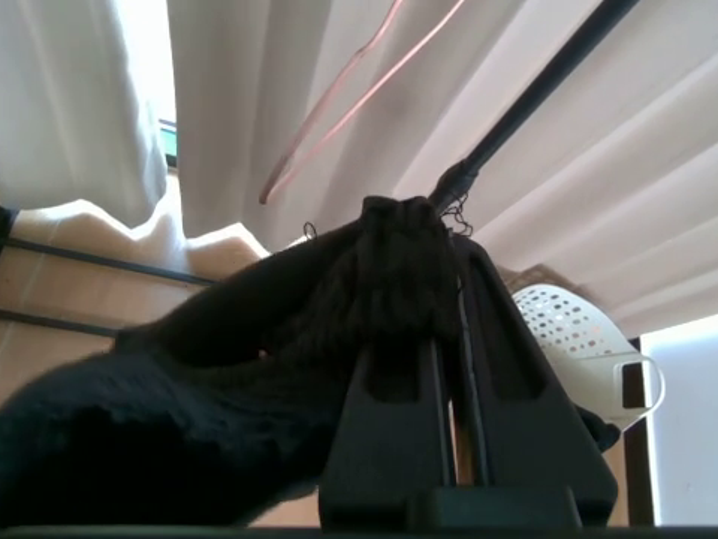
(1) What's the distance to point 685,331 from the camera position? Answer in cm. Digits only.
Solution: 132.9
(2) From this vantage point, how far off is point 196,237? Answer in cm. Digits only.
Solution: 127.4
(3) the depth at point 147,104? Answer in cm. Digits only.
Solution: 86.8
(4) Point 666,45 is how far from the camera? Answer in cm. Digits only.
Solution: 55.7
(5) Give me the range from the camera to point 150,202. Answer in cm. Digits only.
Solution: 117.0
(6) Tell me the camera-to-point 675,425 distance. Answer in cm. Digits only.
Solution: 129.2
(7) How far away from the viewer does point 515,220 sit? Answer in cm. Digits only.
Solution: 100.3
